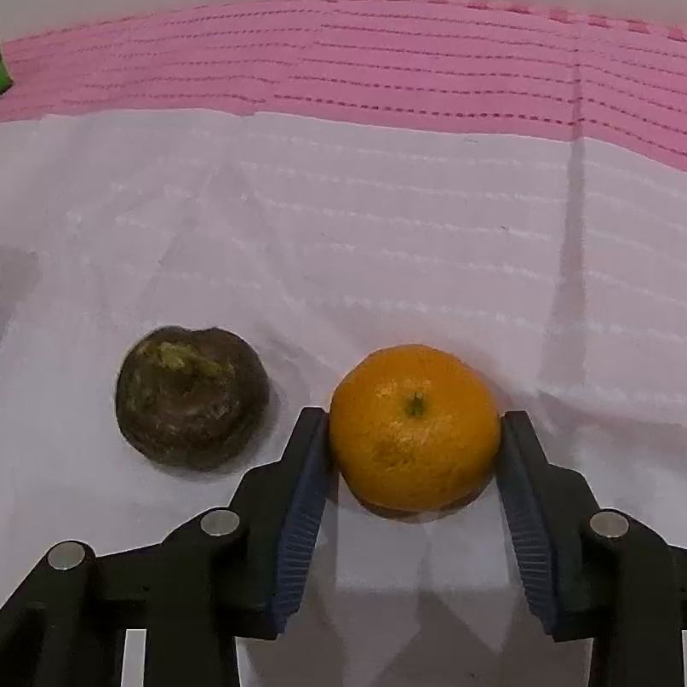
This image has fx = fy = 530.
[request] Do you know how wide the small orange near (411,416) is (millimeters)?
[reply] 36 mm
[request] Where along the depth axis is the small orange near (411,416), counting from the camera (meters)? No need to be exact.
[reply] 0.10 m
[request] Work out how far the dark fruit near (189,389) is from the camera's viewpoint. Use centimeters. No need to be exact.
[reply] 12 cm
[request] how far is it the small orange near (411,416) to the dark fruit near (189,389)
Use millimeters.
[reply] 58 mm
